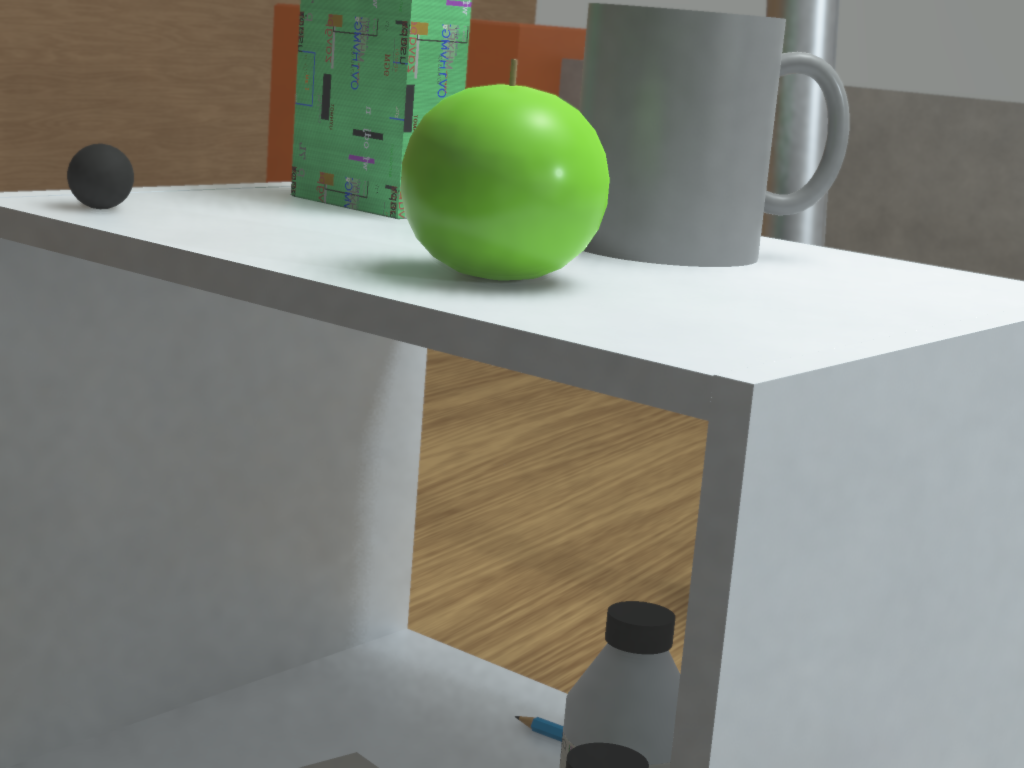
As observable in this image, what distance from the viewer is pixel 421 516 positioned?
1325 mm

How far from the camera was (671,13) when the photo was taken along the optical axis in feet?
2.265

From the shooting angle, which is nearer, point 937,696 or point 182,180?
point 937,696

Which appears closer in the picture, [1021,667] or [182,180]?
[1021,667]

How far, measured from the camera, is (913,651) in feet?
2.039

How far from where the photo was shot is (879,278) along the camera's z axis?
72.6 centimetres

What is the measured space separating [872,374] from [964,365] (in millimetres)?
76

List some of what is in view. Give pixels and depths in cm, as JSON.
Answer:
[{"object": "mug", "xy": [695, 131], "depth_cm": 70.0}]

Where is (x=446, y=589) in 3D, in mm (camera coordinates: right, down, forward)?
(-47, 149, 1163)

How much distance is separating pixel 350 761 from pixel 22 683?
0.174 meters

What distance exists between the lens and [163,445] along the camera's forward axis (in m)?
0.856

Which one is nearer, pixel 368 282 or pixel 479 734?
pixel 368 282

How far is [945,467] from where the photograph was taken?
1.997 ft

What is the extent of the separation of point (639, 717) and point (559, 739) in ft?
0.718

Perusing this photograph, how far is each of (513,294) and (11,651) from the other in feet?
1.193

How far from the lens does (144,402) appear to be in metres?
0.840

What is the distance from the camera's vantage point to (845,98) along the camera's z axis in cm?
74.2

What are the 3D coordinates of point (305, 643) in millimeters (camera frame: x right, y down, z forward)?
(-125, 157, 974)
